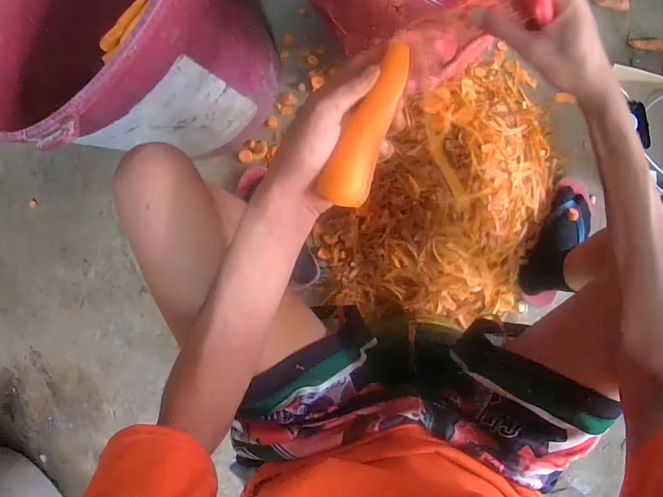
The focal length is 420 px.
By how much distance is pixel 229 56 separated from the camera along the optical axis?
1.911 ft

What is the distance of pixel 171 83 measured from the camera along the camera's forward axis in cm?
48.4

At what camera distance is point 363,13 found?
0.434 metres

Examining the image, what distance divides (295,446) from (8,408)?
1.301m

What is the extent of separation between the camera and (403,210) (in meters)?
0.766

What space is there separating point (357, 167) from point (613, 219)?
0.734ft

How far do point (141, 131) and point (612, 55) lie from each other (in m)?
0.986

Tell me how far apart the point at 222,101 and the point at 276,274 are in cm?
40.7

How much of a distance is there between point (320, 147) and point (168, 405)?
0.263m

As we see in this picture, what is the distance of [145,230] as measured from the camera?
1.231 ft

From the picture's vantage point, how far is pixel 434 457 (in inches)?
14.13

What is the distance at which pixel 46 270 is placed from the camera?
978 millimetres

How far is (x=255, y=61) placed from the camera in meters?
0.677

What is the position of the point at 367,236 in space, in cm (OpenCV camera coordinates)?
(7.0, -2.5, 81.5)

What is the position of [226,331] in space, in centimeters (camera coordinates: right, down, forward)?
(-8.8, 7.0, 33.6)

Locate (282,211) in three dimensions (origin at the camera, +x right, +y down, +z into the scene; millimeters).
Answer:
(-39, -30, 329)

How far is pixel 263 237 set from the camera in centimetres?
32.9

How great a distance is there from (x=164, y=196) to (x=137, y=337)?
2.294ft
